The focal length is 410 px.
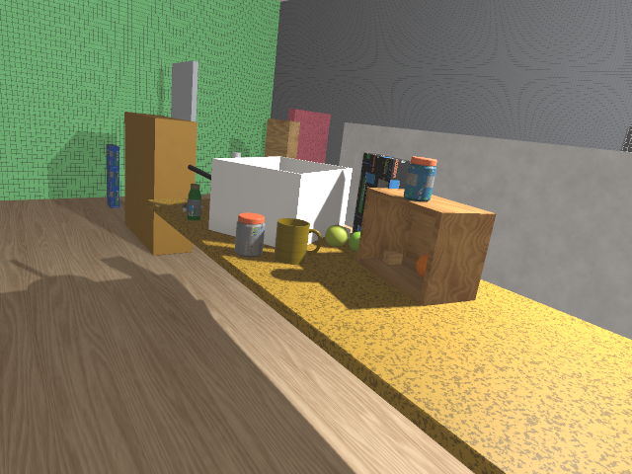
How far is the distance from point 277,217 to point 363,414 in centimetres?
86.2

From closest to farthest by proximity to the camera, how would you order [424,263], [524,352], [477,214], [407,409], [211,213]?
[407,409]
[524,352]
[477,214]
[424,263]
[211,213]

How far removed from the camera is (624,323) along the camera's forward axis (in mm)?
1155

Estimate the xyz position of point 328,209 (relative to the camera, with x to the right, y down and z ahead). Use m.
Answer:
(0.040, -0.089, 1.326)

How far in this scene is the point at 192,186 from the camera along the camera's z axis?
4.344ft

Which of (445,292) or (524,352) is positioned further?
(445,292)

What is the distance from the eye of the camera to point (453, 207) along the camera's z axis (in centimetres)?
91.8

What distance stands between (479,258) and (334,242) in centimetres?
43.8

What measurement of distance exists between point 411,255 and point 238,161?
2.047 feet

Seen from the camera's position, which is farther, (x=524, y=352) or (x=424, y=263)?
(x=424, y=263)

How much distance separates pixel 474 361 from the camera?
2.255 ft

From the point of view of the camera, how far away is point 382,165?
1214mm

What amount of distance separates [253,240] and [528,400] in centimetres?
69.3

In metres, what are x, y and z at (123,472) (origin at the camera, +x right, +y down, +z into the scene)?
(-0.550, 0.675, 1.163)

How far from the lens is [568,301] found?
4.165 feet

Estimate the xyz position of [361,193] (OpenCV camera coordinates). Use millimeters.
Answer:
(151, -145, 1336)

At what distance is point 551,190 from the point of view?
4.224ft

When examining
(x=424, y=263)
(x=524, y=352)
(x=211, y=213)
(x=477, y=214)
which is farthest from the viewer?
(x=211, y=213)

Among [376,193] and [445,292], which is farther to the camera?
[376,193]

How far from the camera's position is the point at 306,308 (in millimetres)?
808

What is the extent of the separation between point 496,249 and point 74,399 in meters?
1.58

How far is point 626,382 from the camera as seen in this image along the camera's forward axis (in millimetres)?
682

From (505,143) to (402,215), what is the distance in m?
0.55
